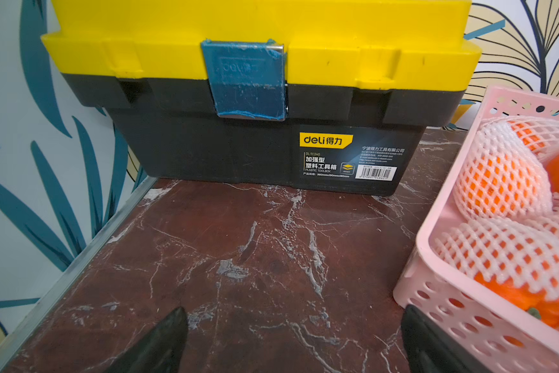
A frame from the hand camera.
Which is nearer the fingertip pads, the white barcode sticker @ 378,173 or the yellow-lidded toolbox @ 259,73?
A) the yellow-lidded toolbox B) the white barcode sticker
=> A) the yellow-lidded toolbox
Estimate depth: the yellow label @ 310,139.
A) 0.22 m B) 0.14 m
=> A) 0.22 m
Compute the x-y correction (gripper frame, no approach) needed to point the gripper at the yellow label @ 310,139.
A) right 0.02 m, then up 0.03 m B) right 0.02 m, then down 0.03 m
=> A) right 0.02 m, then up 0.03 m
left or right for the pink basket @ 528,353
A) right B) left
=> A) right
